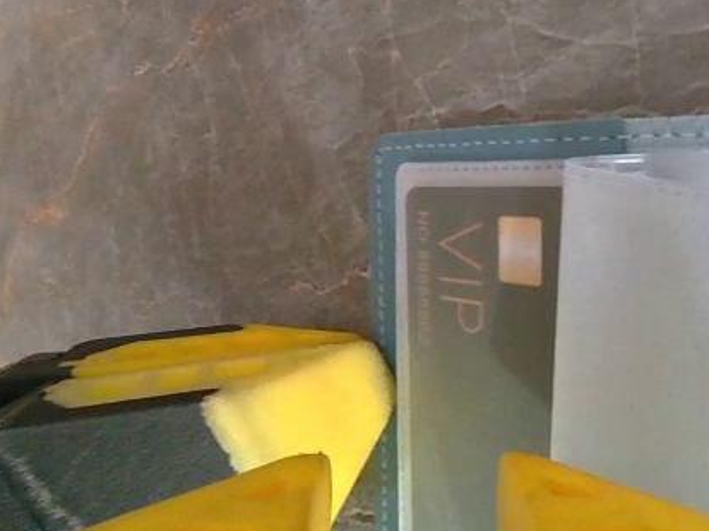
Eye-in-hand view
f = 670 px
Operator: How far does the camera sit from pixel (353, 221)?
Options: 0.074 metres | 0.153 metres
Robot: 0.153 metres
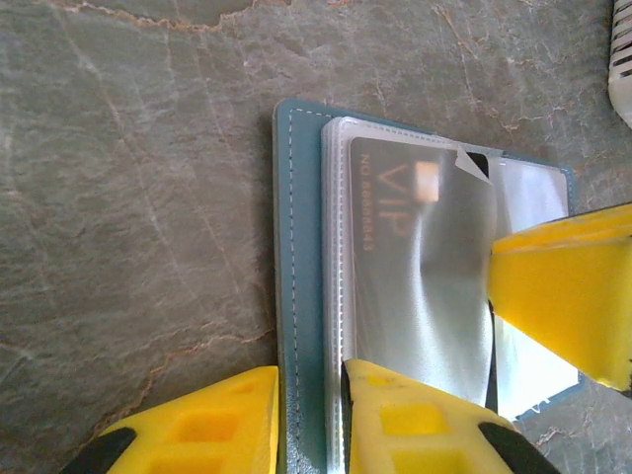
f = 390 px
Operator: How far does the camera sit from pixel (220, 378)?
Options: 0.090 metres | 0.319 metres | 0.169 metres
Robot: 0.090 metres
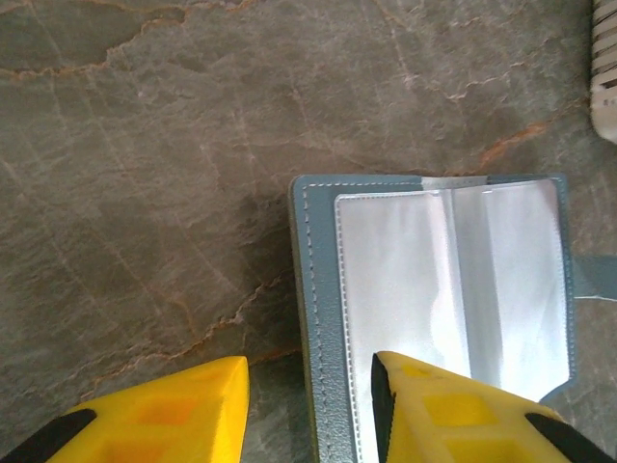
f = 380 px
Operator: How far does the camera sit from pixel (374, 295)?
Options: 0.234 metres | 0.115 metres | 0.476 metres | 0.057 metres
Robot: 0.115 metres
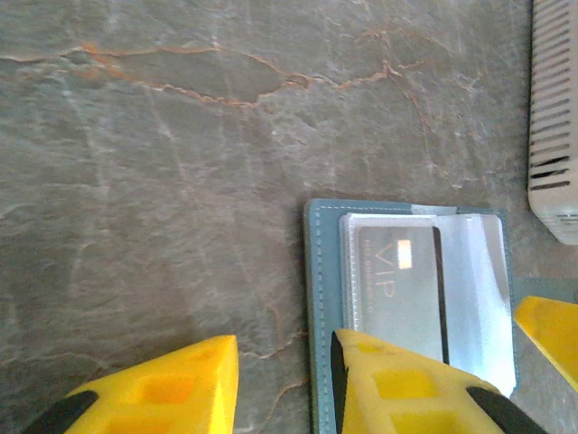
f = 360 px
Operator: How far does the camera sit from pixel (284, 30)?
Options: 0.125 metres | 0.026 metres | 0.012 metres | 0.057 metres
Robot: 0.125 metres
